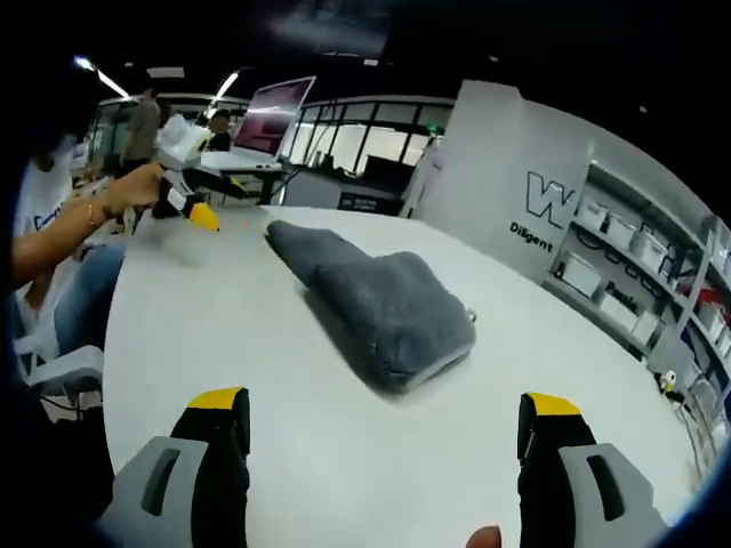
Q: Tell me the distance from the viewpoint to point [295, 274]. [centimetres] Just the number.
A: 34.7
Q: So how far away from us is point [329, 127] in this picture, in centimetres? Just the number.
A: 467.1
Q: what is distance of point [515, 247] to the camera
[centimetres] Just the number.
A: 232.6
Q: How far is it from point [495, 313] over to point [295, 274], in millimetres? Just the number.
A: 387
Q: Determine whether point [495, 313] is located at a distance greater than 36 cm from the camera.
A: Yes.
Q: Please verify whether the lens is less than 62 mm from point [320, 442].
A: No.
